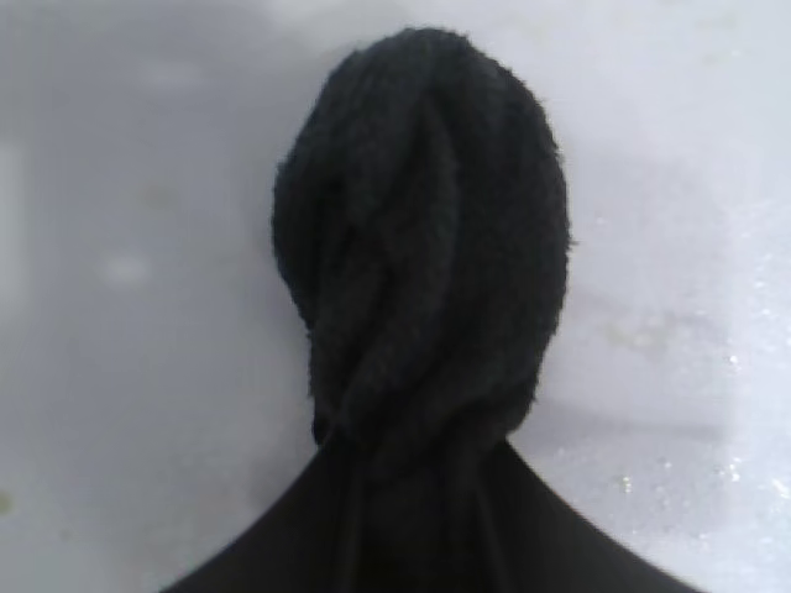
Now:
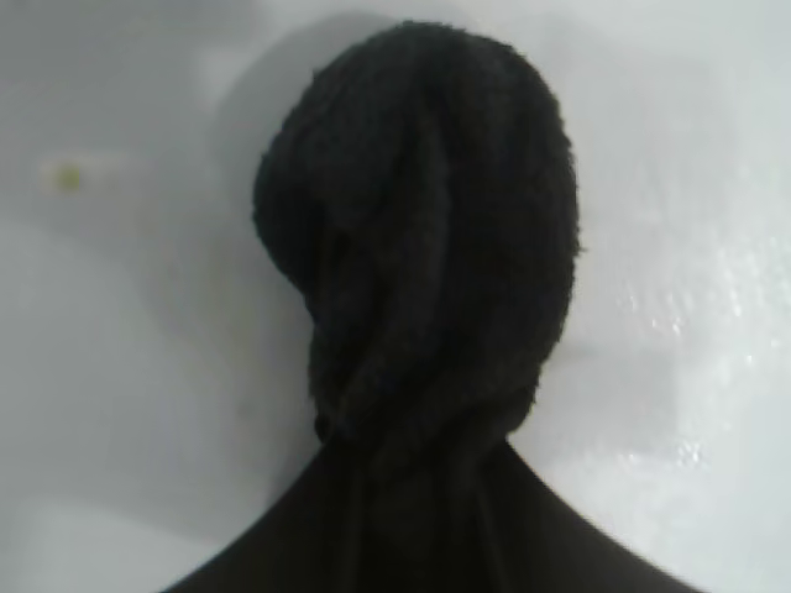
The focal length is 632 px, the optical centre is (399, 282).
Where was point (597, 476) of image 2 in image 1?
out of view
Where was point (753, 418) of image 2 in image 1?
out of view
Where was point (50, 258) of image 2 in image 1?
out of view
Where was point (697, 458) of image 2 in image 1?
out of view
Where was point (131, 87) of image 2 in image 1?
[27, 416]
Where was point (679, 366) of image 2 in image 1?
out of view
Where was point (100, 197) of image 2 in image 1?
out of view
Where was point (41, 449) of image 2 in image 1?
out of view
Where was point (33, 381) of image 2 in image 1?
out of view
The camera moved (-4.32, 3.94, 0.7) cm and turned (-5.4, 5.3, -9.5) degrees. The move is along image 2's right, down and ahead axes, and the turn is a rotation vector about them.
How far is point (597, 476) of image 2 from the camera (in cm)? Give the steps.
Same point in image 1: out of view, so can't triangulate
Depth ≈ 13.3 cm
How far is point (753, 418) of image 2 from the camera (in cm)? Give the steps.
Same point in image 1: out of view, so can't triangulate
Depth ≈ 13.1 cm
